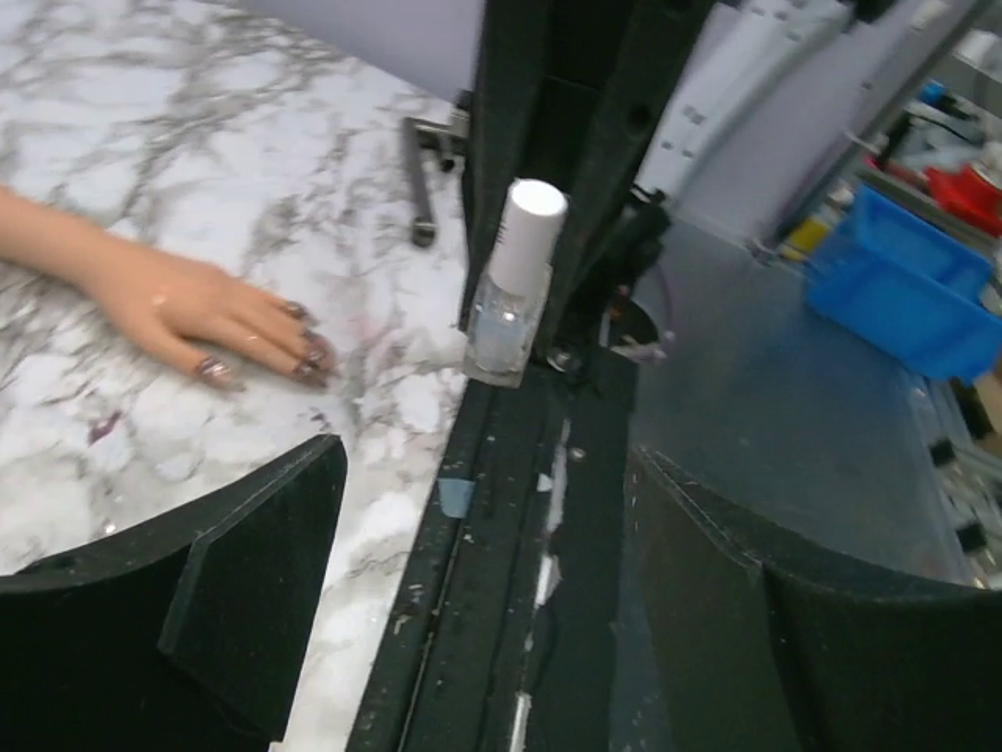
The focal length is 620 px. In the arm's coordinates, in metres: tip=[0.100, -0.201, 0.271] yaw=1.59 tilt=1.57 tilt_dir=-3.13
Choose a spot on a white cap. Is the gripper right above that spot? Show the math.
White cap: at (534, 207)
Spot straight below the gripper: (327, 702)
Offset right in the image ~ 0.002 m
Offset up in the image ~ 0.059 m
Image right, in the arm's axes = (cos(yaw), sin(yaw)) = (cos(1.59), sin(1.59)) = (-0.019, 1.000)
Image up, in the arm's axes = (-sin(yaw), cos(yaw)) = (-1.000, -0.019)
Move = offset right * image right + offset up * image up = 0.002 * (-0.019, 1.000) + 0.059 * (-1.000, -0.019) = (-0.059, 0.001) m
Target = tip + move = (0.100, -0.201) + (-0.059, 0.001) = (0.041, -0.200) m
Length of the move = sqrt((-0.059)**2 + 0.001**2) = 0.059 m
Lined up (within 0.02 m)? 0.059 >= 0.02, so no
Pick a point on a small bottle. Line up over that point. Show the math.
Small bottle: at (512, 289)
Spot straight below the gripper: (327, 702)
Offset right in the image ~ 0.006 m
Offset up in the image ~ 0.056 m
Image right, in the arm's axes = (cos(yaw), sin(yaw)) = (cos(1.59), sin(1.59)) = (-0.019, 1.000)
Image up, in the arm's axes = (-sin(yaw), cos(yaw)) = (-1.000, -0.019)
Move = offset right * image right + offset up * image up = 0.006 * (-0.019, 1.000) + 0.056 * (-1.000, -0.019) = (-0.056, 0.005) m
Target = tip + move = (0.100, -0.201) + (-0.056, 0.005) = (0.044, -0.196) m
Length of the move = sqrt((-0.056)**2 + 0.005**2) = 0.056 m
Lined up before moving (within 0.02 m)? 0.056 >= 0.02, so no
